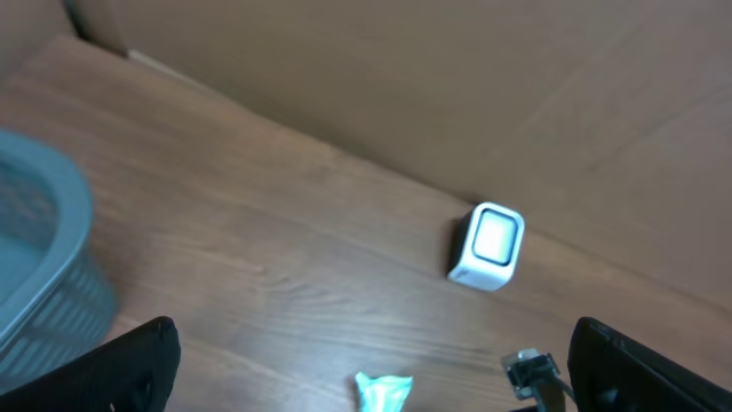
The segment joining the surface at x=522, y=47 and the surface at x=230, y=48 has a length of 17 inches.
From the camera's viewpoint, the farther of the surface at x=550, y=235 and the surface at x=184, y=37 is the surface at x=550, y=235.
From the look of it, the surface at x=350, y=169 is 26 inches from the camera.
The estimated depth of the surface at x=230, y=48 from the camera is 23 inches.
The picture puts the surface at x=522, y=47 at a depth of 17 inches.
